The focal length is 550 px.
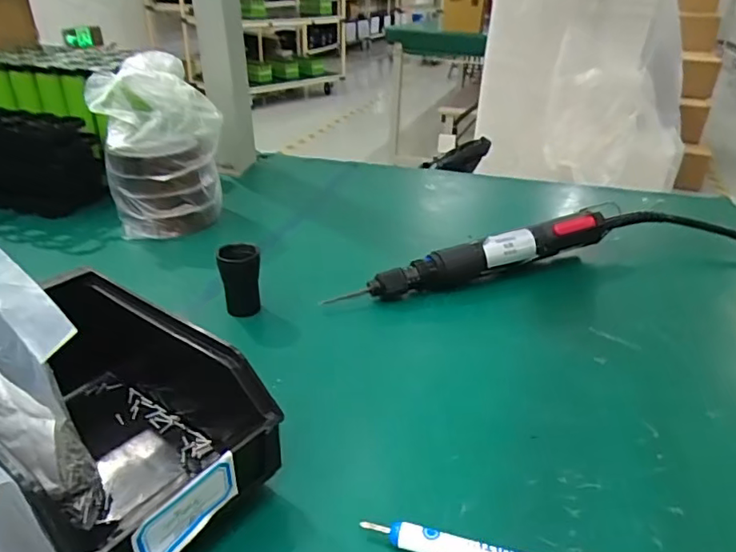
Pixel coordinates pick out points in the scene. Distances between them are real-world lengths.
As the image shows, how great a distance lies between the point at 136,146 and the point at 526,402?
17.71 inches

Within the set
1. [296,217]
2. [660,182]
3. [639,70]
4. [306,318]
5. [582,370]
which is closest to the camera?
[582,370]

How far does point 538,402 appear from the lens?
355 millimetres

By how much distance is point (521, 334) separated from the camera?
426 millimetres

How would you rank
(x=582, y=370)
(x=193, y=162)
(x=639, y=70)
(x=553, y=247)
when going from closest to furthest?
(x=582, y=370), (x=553, y=247), (x=193, y=162), (x=639, y=70)

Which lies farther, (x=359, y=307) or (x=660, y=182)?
(x=660, y=182)

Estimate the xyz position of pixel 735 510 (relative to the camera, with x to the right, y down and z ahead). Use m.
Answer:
(0.183, 0.117, 0.274)

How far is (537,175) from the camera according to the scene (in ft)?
7.51

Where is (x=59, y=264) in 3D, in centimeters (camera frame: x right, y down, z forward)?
(-29.7, -1.1, 53.0)

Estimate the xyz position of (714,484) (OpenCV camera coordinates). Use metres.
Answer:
(0.182, 0.110, 0.289)

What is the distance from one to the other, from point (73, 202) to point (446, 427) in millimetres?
507

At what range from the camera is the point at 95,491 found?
0.902 feet

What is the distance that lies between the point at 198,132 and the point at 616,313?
440 mm

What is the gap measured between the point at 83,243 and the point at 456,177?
0.46 metres

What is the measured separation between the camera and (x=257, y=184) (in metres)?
0.73

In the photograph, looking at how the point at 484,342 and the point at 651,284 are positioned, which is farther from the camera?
the point at 651,284

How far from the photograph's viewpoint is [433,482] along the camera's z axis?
0.29m

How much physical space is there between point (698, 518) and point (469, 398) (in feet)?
0.45

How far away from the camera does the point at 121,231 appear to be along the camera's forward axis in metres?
0.57

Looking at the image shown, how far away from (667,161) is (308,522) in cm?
251.8

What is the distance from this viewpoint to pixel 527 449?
0.32 m

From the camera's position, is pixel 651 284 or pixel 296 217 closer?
pixel 651 284

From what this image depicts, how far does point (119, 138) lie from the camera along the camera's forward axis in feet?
1.86
